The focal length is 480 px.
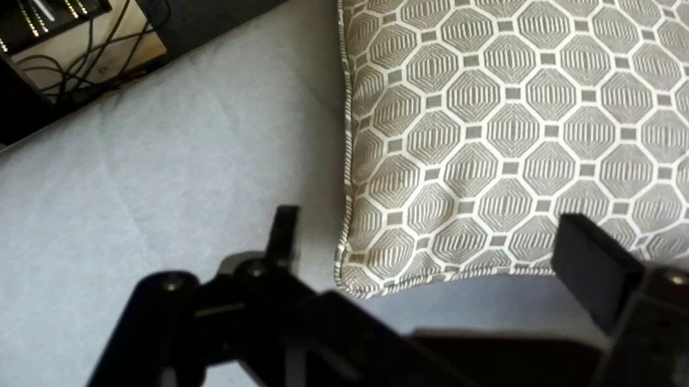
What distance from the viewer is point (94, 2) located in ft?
2.821

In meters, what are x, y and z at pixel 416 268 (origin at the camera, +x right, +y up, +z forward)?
(0.064, -0.066, 0.426)

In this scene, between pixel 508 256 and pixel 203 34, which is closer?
pixel 508 256

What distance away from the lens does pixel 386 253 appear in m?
0.415

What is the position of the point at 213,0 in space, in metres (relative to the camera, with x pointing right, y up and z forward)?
(-0.295, 0.432, 1.052)

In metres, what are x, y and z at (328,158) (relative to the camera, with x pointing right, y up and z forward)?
(-0.017, 0.039, 0.522)

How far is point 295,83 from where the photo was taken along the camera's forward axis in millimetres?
546

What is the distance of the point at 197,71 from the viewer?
1.790 ft

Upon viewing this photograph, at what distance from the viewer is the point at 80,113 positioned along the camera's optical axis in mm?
531

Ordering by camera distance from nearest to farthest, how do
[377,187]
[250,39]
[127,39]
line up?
[377,187], [250,39], [127,39]

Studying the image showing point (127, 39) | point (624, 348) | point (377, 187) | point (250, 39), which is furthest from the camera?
point (127, 39)

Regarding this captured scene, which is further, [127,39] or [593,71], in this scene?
[127,39]

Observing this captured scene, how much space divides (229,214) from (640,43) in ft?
1.376

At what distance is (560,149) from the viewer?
0.414 metres

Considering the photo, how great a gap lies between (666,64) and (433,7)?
0.699 feet

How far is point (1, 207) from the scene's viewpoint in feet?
1.567

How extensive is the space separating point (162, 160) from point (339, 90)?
0.692 ft

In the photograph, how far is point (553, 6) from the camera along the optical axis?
43.7 cm

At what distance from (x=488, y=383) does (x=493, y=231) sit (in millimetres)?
345

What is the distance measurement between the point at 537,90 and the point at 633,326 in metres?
0.364

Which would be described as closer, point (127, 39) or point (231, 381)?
point (231, 381)

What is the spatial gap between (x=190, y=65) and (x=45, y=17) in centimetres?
47.4

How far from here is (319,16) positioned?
586 mm
